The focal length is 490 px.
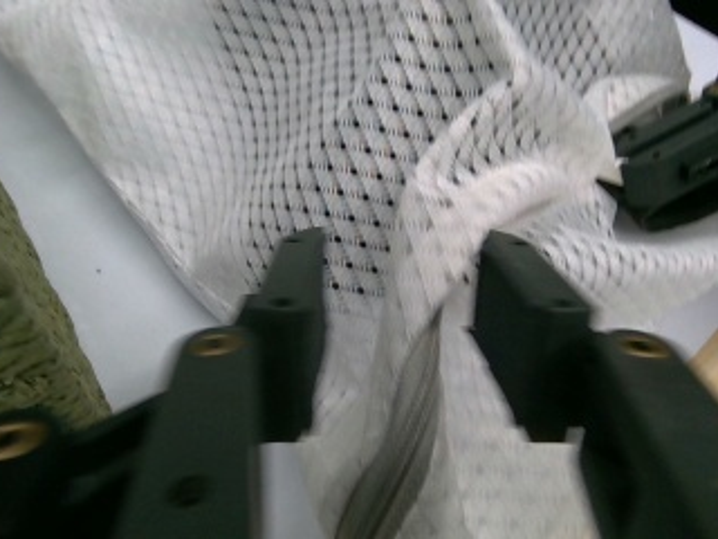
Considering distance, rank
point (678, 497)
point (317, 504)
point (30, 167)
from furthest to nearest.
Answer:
point (30, 167) → point (317, 504) → point (678, 497)

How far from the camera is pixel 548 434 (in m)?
0.079

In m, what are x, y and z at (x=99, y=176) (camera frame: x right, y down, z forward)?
(-0.114, -0.041, 0.215)

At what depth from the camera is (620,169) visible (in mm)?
190

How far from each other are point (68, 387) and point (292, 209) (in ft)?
0.255

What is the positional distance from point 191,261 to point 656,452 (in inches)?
6.52

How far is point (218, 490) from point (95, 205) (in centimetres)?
19.2

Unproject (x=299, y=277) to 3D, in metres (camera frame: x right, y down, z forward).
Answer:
(-0.011, 0.001, 0.088)

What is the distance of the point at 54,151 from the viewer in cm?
21.9

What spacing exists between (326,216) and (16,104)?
0.606 ft

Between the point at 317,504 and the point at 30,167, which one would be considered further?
the point at 30,167

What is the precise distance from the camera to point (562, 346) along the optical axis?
3.00 inches

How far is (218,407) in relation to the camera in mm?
61

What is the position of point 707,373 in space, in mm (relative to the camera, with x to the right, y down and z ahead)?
(172, 51, 234)

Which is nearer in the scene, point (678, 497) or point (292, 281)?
point (678, 497)

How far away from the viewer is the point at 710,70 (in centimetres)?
38.9

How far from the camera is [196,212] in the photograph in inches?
7.31

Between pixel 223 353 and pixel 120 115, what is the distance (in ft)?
0.506

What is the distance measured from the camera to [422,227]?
0.107 m

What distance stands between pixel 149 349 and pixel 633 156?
0.203m

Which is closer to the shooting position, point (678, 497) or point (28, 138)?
point (678, 497)

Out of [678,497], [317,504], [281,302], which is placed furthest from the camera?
[317,504]

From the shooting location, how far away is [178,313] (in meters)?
0.186
